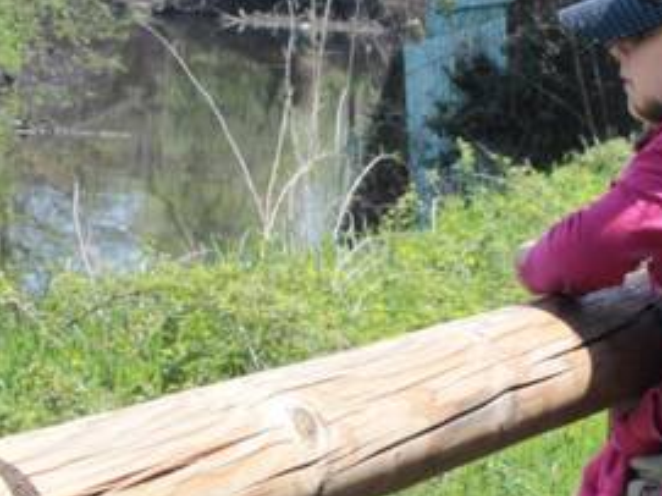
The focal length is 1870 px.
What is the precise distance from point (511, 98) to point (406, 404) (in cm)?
1712

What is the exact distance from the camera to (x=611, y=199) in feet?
7.67

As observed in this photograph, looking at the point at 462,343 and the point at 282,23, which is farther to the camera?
the point at 282,23

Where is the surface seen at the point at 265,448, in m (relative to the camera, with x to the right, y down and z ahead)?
(-0.07, 0.21, 1.97)

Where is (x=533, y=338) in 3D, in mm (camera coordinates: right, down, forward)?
(260, 116, 2387)

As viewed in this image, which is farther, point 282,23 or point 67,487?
point 282,23

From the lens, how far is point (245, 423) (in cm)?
196

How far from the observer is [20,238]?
828 inches

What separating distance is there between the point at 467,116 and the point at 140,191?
6.31m

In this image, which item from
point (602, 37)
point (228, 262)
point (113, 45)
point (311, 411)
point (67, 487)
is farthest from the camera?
point (113, 45)

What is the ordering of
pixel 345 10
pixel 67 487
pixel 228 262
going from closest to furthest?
pixel 67 487 → pixel 228 262 → pixel 345 10

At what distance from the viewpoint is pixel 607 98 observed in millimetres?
18460

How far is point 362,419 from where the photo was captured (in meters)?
2.12

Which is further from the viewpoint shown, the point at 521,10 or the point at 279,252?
the point at 521,10

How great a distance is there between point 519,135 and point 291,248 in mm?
9638

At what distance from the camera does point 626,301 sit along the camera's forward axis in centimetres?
253

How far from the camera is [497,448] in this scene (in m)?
2.39

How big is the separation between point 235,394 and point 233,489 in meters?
0.12

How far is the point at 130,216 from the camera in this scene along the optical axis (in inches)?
870

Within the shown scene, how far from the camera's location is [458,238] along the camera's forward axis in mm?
9960

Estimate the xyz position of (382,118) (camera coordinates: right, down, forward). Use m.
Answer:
(0.63, -1.59, 22.88)

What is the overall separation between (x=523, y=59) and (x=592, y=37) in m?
16.8

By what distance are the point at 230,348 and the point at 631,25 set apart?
5107mm
